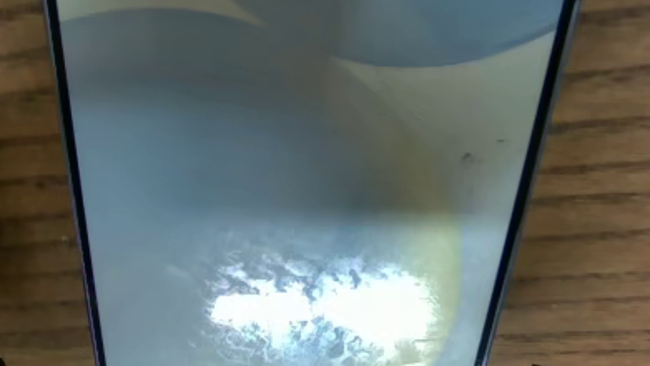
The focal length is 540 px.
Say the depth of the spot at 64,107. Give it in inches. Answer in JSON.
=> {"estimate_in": 3.2}
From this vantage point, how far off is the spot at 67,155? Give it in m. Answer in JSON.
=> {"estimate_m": 0.085}
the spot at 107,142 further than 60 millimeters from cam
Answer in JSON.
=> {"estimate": true}
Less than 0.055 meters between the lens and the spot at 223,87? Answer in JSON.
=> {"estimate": false}
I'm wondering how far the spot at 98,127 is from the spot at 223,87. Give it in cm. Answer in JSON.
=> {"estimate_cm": 2.1}
